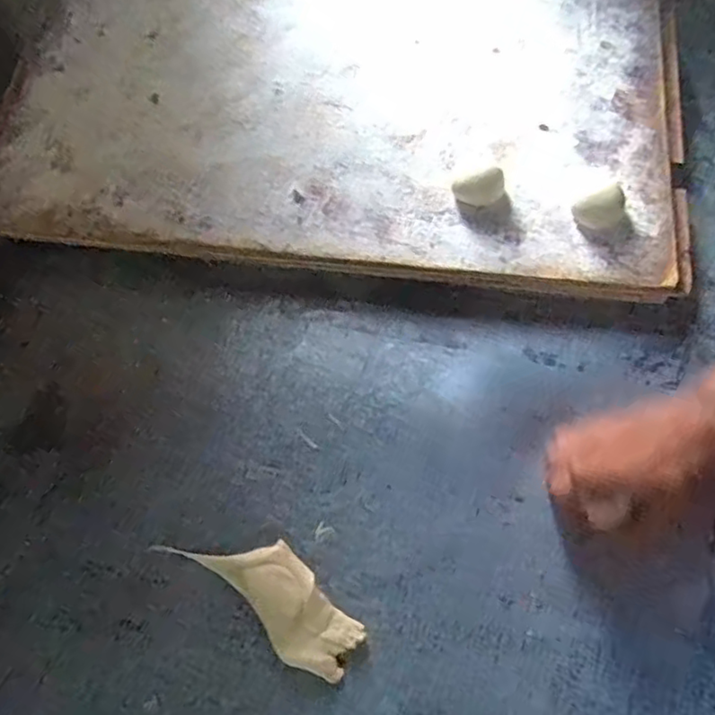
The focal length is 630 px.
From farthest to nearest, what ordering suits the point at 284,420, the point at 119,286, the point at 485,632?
the point at 119,286
the point at 284,420
the point at 485,632

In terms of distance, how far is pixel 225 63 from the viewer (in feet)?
2.00

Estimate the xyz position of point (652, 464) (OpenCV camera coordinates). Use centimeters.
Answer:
(19.4, 7.0, 41.8)

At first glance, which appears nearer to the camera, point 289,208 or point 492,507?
point 492,507

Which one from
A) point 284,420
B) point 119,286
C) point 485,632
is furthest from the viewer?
point 119,286

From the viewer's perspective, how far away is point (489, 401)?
1.628ft

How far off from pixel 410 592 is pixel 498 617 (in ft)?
0.21

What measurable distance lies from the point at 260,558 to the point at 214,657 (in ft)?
0.23

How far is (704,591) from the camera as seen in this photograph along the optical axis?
0.44 meters

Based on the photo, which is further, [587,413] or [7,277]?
[7,277]

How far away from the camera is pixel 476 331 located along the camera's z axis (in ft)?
1.69

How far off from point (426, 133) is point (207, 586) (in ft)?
1.35

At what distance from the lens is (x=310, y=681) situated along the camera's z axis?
1.431 feet

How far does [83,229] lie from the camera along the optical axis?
1.813 ft

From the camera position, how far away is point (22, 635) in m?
0.46

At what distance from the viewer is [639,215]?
509 millimetres

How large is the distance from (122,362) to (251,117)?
0.25m

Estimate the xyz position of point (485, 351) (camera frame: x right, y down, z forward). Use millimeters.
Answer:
(103, -5, 510)

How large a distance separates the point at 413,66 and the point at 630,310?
0.30 metres

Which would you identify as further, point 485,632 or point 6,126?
point 6,126

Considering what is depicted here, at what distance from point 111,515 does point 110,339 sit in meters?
0.15

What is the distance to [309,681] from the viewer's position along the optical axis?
0.44m

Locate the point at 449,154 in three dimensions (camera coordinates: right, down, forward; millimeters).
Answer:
(81, -179, 549)
